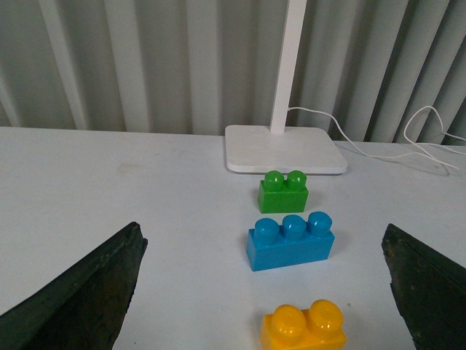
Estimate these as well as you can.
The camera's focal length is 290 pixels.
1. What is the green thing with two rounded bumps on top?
A toy building block
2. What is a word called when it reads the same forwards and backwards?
It is called a palindrome.
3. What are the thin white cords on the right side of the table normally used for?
Carrying power or data
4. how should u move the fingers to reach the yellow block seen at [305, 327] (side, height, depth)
Right by 1.8 inches, down by 5.6 inches, forward by 2.2 inches.
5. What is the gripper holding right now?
Nothing
